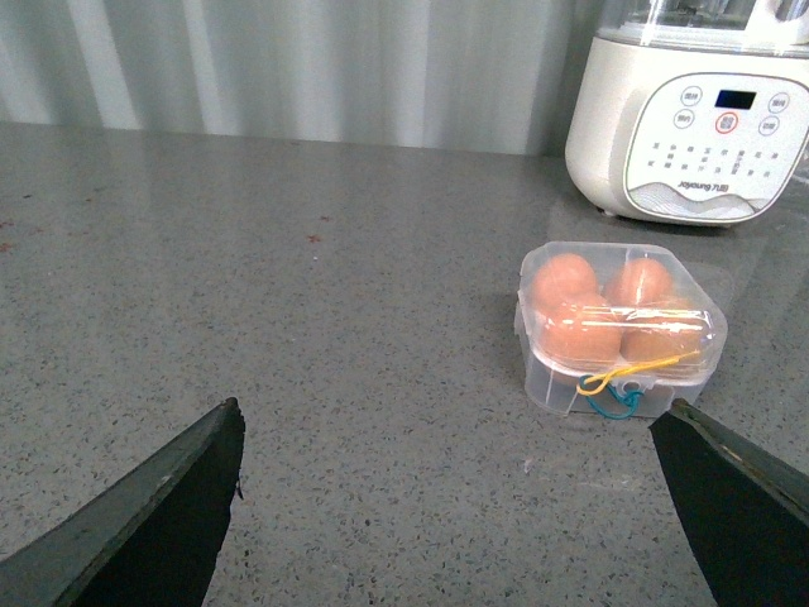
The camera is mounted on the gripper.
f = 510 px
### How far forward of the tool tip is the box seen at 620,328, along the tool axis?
14.2 centimeters

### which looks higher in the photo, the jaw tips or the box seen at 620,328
The box seen at 620,328

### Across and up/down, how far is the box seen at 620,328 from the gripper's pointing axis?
Right 10.3 centimeters, then down 6.8 centimeters

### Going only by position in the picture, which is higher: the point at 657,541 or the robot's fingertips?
The robot's fingertips

